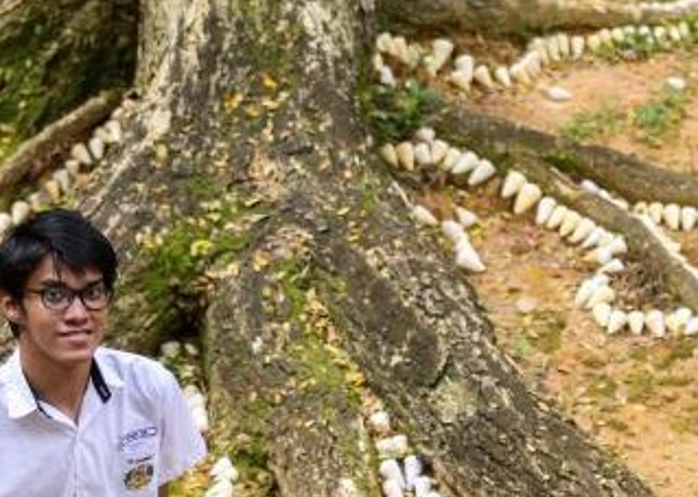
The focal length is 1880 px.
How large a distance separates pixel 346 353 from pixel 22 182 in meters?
1.88

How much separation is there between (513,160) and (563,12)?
135 cm

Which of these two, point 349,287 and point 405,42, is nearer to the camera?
point 349,287

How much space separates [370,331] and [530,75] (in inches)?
104

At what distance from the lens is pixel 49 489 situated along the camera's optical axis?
3774 millimetres

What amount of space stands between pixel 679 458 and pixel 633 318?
80 centimetres

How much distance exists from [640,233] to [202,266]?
1867 millimetres

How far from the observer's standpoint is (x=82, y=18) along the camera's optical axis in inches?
301

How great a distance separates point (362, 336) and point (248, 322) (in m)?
0.39

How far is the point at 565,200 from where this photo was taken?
7.55 meters

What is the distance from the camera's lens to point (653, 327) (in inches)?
278

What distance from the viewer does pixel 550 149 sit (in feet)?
25.2

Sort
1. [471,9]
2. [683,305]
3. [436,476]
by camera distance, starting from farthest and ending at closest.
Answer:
[471,9]
[683,305]
[436,476]

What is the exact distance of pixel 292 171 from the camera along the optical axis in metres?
6.66

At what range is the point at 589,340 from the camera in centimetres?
705

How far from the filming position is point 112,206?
6.50 metres

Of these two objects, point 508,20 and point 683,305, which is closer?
point 683,305

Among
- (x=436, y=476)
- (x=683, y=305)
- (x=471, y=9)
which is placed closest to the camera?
(x=436, y=476)

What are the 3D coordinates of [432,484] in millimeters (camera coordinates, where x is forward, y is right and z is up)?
(6039, 269, -764)

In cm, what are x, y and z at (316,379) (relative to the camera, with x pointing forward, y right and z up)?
(614, -11, -43)

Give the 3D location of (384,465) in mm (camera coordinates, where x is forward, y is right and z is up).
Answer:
(6038, 113, -700)

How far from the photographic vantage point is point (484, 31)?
859 cm

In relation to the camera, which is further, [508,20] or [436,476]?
[508,20]
